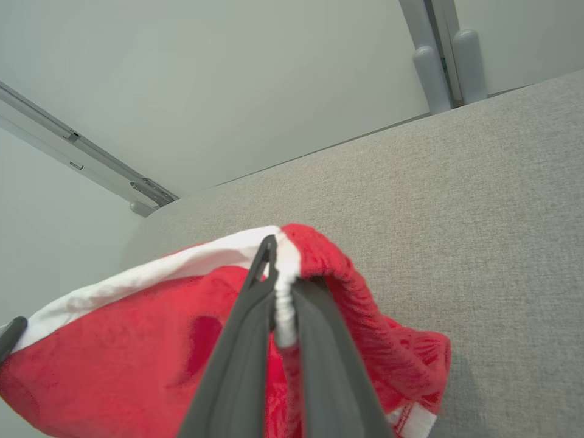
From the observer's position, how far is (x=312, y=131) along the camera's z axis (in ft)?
2.61

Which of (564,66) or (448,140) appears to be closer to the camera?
(448,140)

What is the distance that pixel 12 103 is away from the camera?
0.80m

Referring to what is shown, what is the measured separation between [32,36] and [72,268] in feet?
1.97

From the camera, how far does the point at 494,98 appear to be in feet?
1.02

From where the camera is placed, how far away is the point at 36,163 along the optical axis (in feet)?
2.56

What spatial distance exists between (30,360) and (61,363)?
27 millimetres

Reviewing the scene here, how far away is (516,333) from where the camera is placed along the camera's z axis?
0.19m

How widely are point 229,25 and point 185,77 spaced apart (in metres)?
0.18

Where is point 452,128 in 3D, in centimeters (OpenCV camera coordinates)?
(16.0, -9.1, 30.6)

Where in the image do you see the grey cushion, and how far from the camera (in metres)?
(523,212), 0.222 metres

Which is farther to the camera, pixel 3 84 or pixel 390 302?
pixel 3 84

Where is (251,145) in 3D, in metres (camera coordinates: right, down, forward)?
(-0.119, -0.215, 0.875)

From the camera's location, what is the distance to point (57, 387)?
0.672 feet

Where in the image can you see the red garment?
(128, 347)

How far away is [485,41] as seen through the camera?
21.34 inches

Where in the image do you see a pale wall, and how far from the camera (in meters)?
[219, 79], 0.696 meters

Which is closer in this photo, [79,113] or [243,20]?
[243,20]

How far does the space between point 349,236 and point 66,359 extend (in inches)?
9.90

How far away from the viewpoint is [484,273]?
0.21 meters
